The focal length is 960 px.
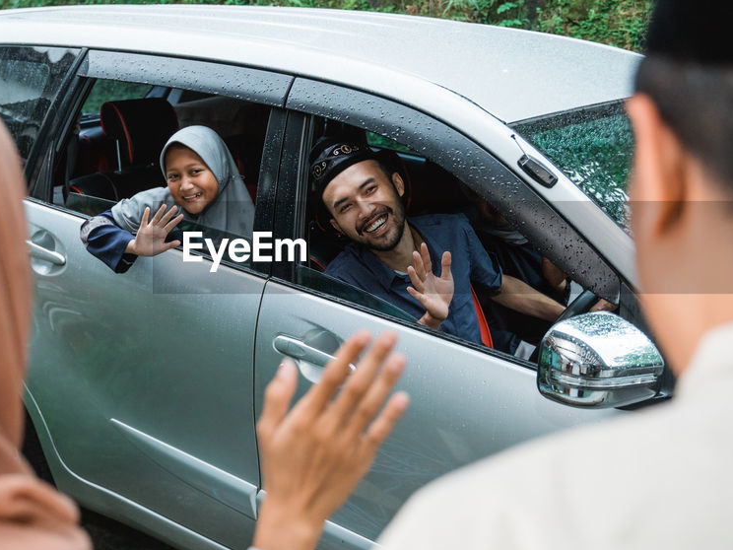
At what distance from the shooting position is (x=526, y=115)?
2.33m

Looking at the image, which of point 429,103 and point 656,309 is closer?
point 656,309

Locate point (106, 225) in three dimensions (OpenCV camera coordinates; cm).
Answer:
(-76, -15, 278)

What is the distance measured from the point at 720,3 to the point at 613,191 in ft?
4.69

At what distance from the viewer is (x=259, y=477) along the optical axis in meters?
2.59

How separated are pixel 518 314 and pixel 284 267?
90 centimetres

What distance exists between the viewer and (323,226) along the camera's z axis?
2844 millimetres

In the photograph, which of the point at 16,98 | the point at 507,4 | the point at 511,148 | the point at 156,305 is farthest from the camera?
the point at 507,4

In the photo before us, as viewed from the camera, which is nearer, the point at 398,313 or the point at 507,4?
the point at 398,313

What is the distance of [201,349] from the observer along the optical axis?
2.61 meters

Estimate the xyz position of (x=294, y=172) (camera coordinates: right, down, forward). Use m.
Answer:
(-0.19, -0.27, 2.54)

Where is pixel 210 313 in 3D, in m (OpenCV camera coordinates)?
(-0.42, 0.10, 2.59)

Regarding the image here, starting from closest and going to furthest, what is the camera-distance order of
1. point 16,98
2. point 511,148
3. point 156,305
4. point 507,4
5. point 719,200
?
point 719,200, point 511,148, point 156,305, point 16,98, point 507,4

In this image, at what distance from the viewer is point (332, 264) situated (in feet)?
8.85

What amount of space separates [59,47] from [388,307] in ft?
4.84

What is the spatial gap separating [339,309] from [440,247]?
31.4 inches

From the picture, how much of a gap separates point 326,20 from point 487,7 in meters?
3.89

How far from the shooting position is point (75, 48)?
303 cm

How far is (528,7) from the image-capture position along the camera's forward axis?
690 centimetres

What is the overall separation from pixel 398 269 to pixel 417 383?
0.73m

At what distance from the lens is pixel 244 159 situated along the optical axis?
3.49 metres

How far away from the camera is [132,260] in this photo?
2.71 metres
